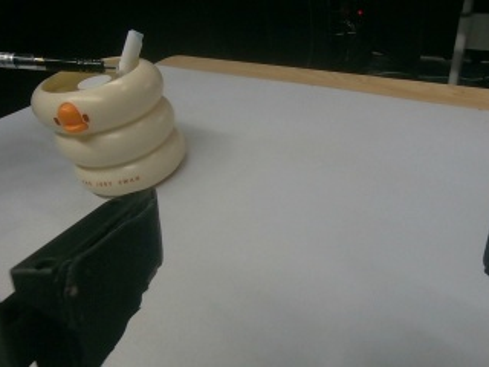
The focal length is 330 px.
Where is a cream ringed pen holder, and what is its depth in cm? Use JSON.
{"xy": [118, 136], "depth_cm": 26.1}
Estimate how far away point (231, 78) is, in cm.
49.7
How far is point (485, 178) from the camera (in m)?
0.262
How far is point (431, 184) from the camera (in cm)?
26.4
